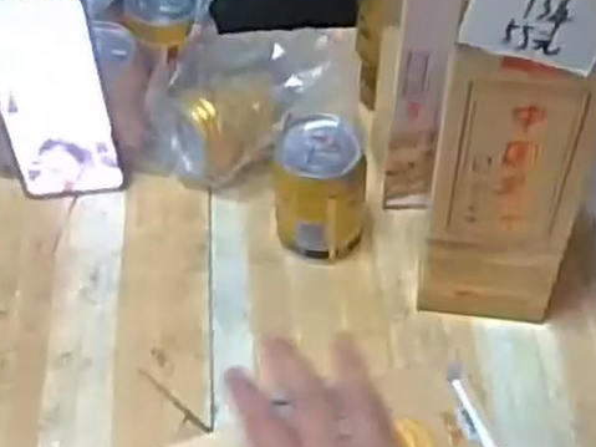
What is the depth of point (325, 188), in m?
0.641
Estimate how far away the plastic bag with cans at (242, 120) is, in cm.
70.5
